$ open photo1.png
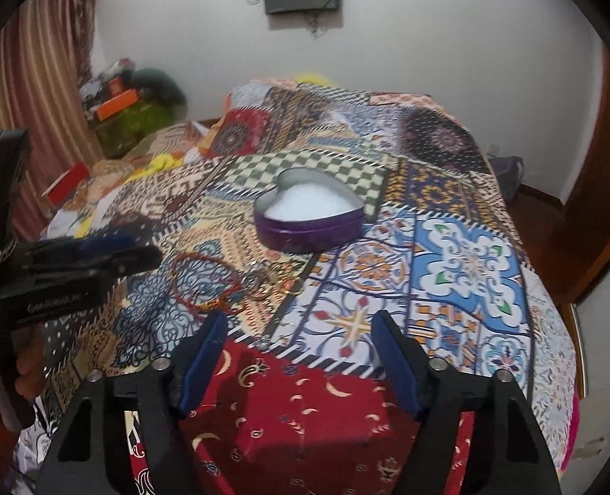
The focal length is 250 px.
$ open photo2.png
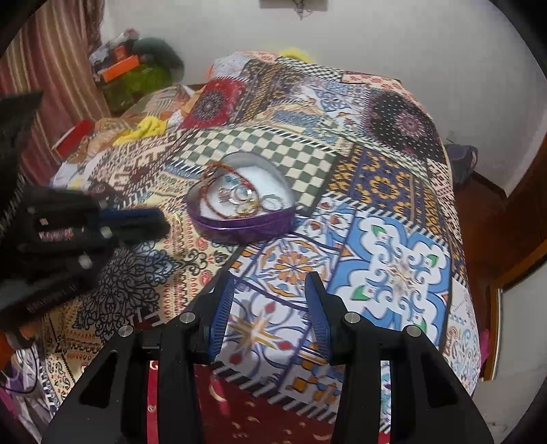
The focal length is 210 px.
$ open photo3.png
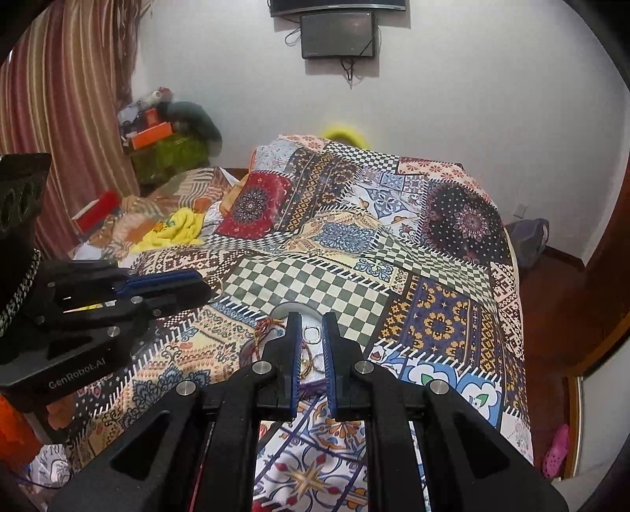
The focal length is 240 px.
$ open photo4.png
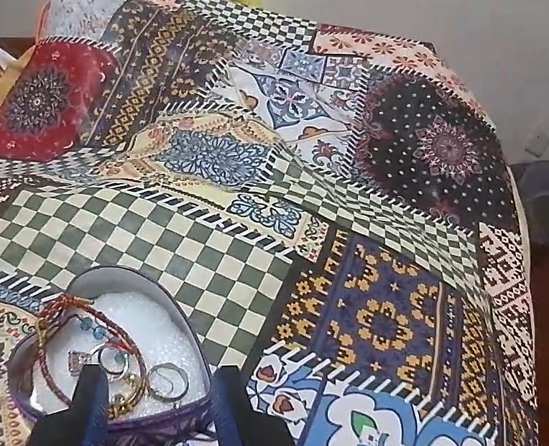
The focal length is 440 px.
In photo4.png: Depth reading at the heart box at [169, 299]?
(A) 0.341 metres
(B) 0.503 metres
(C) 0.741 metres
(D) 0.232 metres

D

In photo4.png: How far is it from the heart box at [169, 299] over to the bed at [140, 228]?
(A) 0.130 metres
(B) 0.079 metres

B

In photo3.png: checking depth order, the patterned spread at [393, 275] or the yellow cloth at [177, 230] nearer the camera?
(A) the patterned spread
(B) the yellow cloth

A

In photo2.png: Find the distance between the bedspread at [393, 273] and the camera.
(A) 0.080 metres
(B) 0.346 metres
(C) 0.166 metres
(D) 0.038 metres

C

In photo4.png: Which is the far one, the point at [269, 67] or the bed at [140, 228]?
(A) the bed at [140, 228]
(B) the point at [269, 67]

B

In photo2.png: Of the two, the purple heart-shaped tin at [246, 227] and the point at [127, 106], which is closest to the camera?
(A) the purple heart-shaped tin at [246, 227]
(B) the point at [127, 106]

A

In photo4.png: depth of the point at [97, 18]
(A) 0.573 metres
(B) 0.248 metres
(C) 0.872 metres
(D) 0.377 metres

A

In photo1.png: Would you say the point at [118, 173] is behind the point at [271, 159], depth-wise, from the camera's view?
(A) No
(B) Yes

B

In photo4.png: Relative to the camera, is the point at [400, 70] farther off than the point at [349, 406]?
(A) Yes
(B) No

A

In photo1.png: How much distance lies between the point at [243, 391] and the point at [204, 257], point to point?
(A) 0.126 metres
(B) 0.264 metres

A

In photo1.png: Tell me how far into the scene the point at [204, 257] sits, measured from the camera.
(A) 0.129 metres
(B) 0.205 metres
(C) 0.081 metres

B

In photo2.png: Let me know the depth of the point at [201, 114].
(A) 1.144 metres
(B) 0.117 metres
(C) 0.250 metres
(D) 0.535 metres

D

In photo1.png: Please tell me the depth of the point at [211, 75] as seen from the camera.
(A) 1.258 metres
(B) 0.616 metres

A

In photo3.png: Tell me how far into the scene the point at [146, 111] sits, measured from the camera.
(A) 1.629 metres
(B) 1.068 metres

B

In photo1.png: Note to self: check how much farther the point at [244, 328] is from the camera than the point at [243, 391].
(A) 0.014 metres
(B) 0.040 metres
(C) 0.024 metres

B

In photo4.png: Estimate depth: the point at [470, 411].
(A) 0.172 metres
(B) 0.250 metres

B

